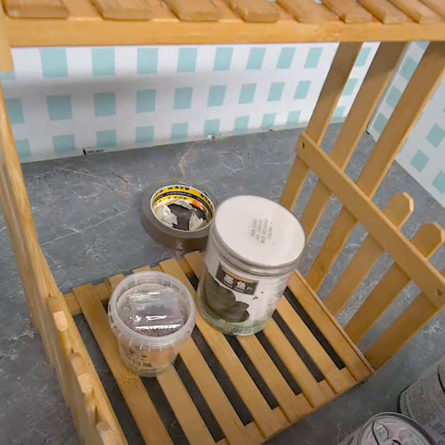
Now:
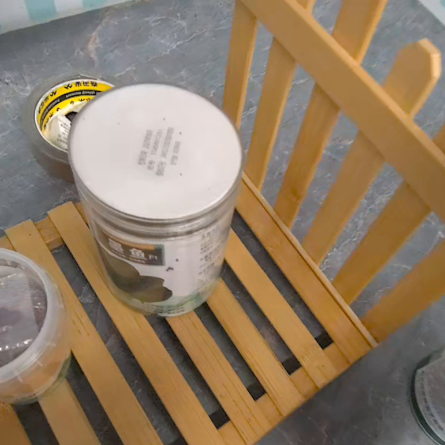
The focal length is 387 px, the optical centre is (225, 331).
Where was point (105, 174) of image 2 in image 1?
[233, 237]
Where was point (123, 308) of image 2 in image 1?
[209, 327]
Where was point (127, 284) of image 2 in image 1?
[219, 309]
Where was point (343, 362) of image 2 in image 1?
[353, 379]
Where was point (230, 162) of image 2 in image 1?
[299, 241]
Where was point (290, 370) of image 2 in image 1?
[318, 380]
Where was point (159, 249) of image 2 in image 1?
[255, 283]
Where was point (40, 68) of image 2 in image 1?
[147, 174]
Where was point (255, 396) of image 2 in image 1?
[296, 393]
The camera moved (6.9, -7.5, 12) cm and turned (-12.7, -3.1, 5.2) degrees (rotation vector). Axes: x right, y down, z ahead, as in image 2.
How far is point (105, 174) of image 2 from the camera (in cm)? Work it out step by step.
Same point in image 1: (233, 237)
Lens distortion: small, but non-square pixels can throw off triangulation
Estimated depth ≈ 17.8 cm
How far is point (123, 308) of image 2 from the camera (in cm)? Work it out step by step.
Same point in image 1: (209, 327)
Lens distortion: small
Without the rotation = (209, 327) rotated by (12.7, 3.1, -5.2) degrees = (226, 240)
Shift in x = 226 - 123 = 103 px
Pixels from centre = 226 - 225 = 1 px
Depth = (focal length · move right - pixels from centre · move ahead) / shift = (387 · 6.9 - 1 · 12) / 103 = (2670.3 - 12) / 103 = 2658.3 / 103 = 25.8 cm
